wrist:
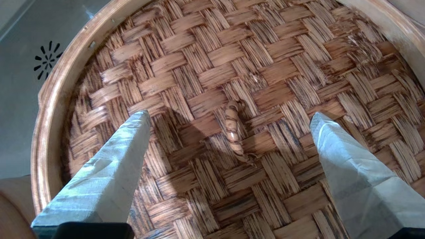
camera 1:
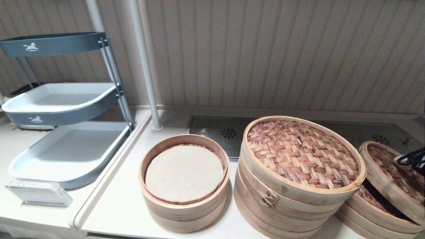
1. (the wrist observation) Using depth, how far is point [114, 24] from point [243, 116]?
121mm
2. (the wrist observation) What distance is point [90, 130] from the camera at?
146mm
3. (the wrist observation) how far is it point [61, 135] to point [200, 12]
134mm
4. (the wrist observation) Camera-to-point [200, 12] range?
161mm
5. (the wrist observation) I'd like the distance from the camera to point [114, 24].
162mm
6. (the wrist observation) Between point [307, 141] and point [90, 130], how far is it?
144mm
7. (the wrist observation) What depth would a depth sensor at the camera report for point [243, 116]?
137mm
